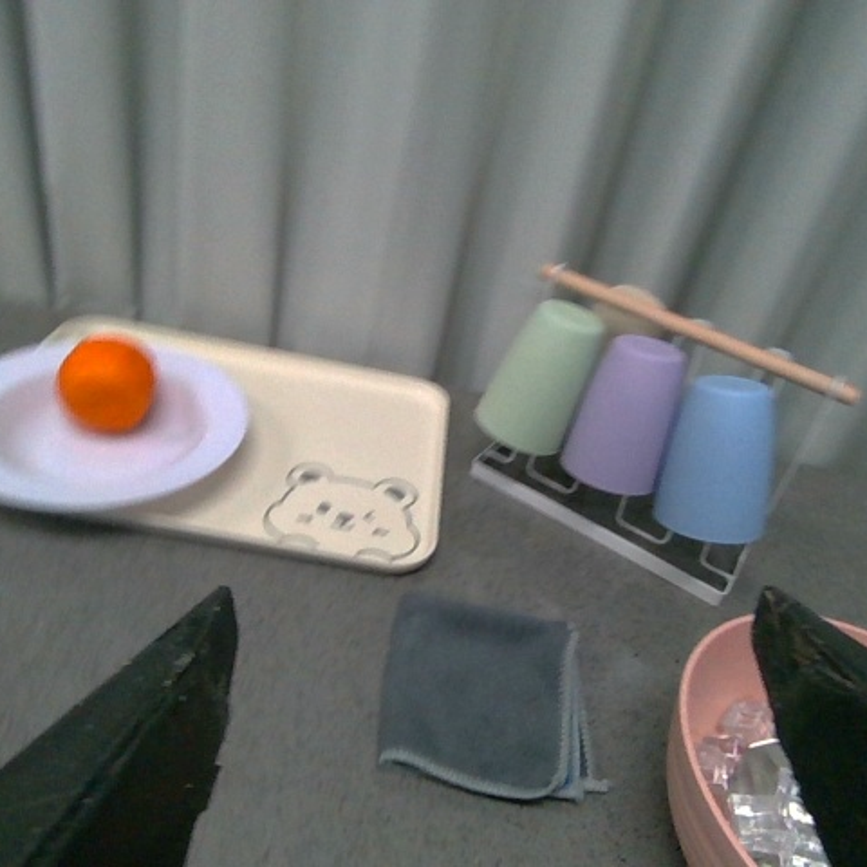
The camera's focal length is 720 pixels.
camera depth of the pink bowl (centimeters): 40.7
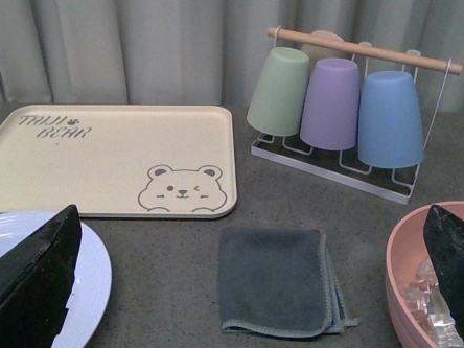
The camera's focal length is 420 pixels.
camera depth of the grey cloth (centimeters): 42.0
